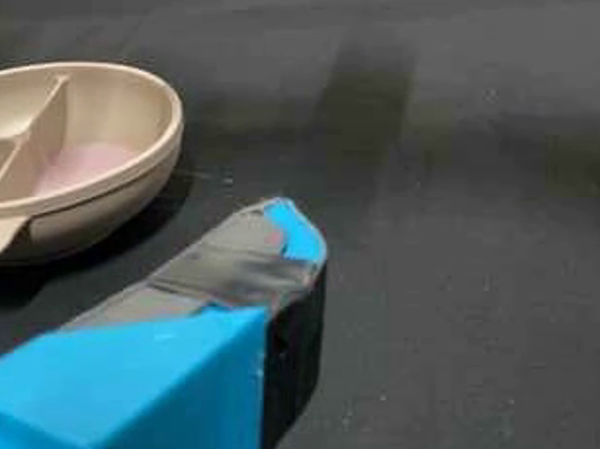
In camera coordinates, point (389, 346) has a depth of 14.4 in.
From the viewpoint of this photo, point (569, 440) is 12.9 in away.
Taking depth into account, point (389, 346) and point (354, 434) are 1.9 in apart.
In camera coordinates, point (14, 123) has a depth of 20.0 in.
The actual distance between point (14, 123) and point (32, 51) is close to 6.8 in.
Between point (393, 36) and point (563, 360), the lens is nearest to point (563, 360).
